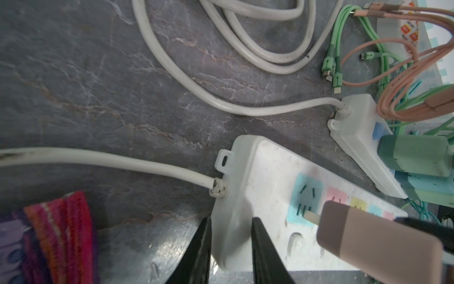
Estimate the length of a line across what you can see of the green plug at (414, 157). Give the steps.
Physical size ≈ 4.4 cm
Opposite edges: (414, 174), (416, 134)
Size in the image = √((416 - 414)² + (174 - 134)²) = 40 px
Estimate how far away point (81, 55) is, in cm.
8.0
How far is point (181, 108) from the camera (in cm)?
10.4
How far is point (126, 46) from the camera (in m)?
0.089
